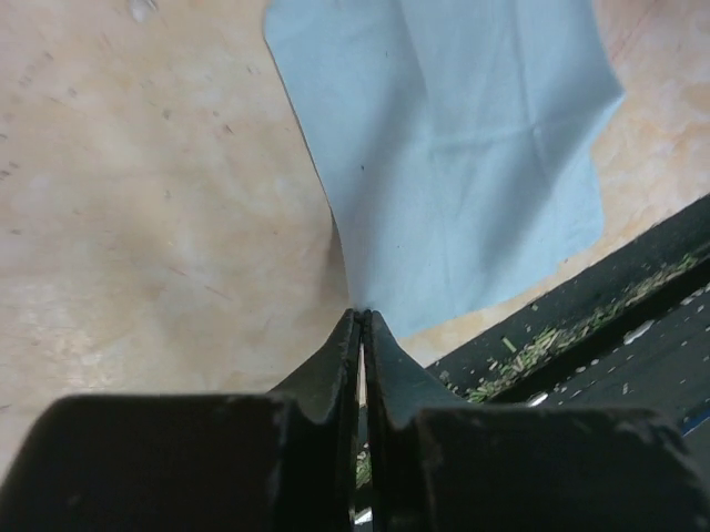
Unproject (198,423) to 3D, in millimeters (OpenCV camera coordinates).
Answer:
(-12, 12, 33)

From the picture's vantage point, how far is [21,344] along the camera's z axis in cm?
14.3

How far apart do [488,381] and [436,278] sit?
0.224ft

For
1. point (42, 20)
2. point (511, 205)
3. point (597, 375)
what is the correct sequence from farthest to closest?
point (597, 375) → point (511, 205) → point (42, 20)

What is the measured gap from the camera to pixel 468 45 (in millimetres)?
168

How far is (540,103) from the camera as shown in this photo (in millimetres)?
179

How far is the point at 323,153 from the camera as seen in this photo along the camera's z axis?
0.160 m

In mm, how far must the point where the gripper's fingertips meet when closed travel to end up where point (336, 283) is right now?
25

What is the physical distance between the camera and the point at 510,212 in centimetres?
18.0

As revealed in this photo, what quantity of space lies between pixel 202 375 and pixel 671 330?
0.217m

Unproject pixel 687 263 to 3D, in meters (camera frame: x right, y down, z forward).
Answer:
(0.173, -0.002, 0.227)

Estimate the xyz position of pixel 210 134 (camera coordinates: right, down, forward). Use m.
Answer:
(-0.052, -0.046, 0.149)

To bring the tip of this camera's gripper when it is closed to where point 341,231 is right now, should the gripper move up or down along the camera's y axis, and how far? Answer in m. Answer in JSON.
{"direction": "up", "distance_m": 0.033}

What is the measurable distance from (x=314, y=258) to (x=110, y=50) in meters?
0.096

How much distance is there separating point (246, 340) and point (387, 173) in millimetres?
83

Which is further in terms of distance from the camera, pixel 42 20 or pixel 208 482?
pixel 42 20

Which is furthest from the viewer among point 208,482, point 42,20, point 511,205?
point 511,205

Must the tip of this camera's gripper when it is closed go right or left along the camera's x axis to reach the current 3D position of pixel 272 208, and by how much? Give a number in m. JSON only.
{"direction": "left", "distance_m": 0.033}

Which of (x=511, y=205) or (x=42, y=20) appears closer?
(x=42, y=20)

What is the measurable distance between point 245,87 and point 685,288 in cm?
22.7

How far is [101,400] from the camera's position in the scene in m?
0.034

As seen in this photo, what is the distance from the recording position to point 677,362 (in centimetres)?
21.3

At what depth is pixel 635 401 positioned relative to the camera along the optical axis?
20.9cm

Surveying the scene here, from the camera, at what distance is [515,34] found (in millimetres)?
172

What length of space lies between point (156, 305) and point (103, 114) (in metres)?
0.066

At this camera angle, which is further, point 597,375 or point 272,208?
point 597,375

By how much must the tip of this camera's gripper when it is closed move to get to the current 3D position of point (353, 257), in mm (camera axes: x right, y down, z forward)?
(-4, -23, 17)
